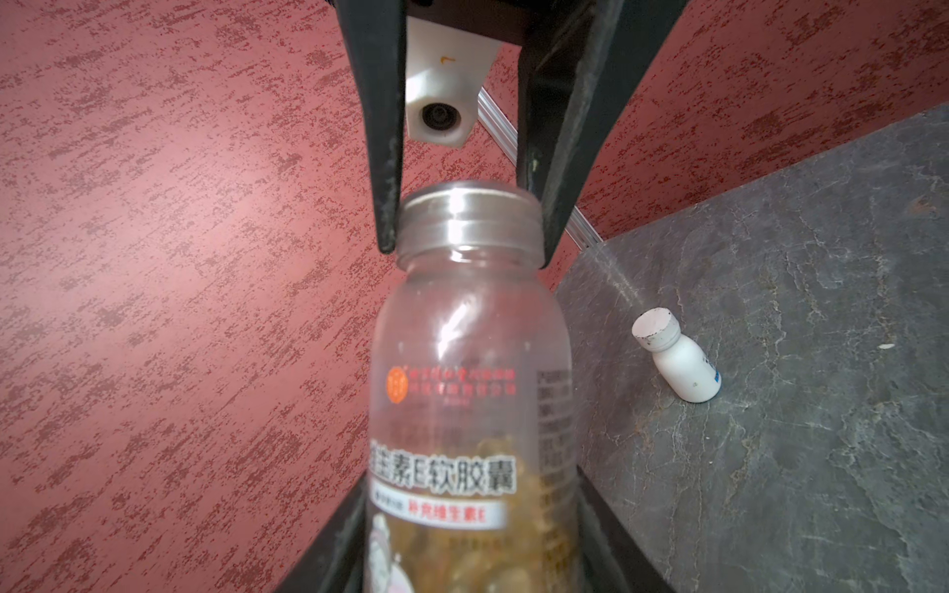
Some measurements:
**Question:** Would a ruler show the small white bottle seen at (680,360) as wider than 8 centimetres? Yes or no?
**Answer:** no

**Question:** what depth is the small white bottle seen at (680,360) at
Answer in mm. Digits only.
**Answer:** 256

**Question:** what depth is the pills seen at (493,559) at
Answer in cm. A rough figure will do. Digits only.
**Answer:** 6

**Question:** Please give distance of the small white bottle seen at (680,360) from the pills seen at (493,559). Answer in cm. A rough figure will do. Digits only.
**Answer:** 25

